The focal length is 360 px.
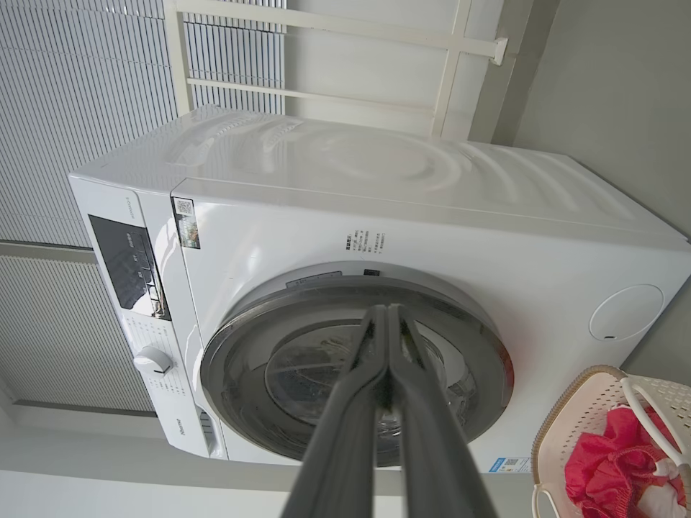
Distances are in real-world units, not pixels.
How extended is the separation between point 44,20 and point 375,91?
104.2cm

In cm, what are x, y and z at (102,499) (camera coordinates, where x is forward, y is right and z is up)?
(167.1, -111.5, -110.6)

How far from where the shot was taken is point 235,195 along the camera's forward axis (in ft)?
1.383

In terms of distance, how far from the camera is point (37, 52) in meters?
1.161

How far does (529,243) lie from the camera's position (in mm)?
402

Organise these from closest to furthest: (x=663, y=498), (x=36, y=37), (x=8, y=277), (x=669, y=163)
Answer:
(x=663, y=498) → (x=669, y=163) → (x=36, y=37) → (x=8, y=277)

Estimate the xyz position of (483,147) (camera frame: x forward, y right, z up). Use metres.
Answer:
(0.695, 0.277, 0.224)

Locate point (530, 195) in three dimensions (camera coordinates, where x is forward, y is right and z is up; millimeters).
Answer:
(506, 273, 95)

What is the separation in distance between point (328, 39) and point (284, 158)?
2.382 feet

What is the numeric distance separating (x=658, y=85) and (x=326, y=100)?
34.28 inches

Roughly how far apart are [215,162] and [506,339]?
473mm

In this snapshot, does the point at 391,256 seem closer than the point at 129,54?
Yes

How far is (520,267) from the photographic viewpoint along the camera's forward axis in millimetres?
423

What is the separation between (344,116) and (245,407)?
3.078 feet

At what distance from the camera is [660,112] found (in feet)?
1.631

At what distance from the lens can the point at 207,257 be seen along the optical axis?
0.450 m

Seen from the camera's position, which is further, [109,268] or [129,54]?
[129,54]

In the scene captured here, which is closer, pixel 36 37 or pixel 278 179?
pixel 278 179

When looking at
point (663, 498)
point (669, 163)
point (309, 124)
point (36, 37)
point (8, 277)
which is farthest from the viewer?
point (8, 277)

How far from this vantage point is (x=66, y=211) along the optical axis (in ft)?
4.871

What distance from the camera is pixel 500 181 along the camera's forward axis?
54.3cm

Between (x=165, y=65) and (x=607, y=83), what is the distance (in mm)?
1228

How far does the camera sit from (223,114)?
0.705 m
